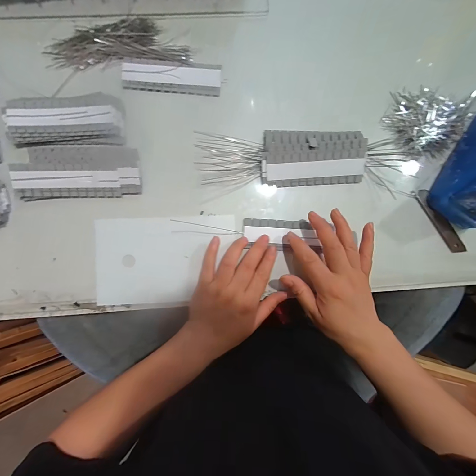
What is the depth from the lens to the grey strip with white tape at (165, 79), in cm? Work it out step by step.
Opposite edges: (121, 75), (221, 81)
Actual size across the line of sight ≈ 13.0 cm
Size in the image = √((221 − 121)² + (81 − 75)²) = 100 px
Focal length ≈ 240 px
Distance from the camera = focal length × actual size / size in the image = 240 × 13.0 / 100 = 31.2 cm
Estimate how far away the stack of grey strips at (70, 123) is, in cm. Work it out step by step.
Opposite edges: (3, 121), (124, 118)
Actual size across the line of sight ≈ 15.1 cm
Size in the image = √((124 − 3)² + (121 − 118)²) = 121 px
Distance from the camera = focal length × actual size / size in the image = 240 × 15.1 / 121 = 30.0 cm
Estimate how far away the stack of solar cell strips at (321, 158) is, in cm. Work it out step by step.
Opposite edges: (262, 157), (365, 158)
Actual size across the line of sight ≈ 13.3 cm
Size in the image = √((365 − 262)² + (158 − 157)²) = 103 px
Distance from the camera = focal length × actual size / size in the image = 240 × 13.3 / 103 = 31.0 cm
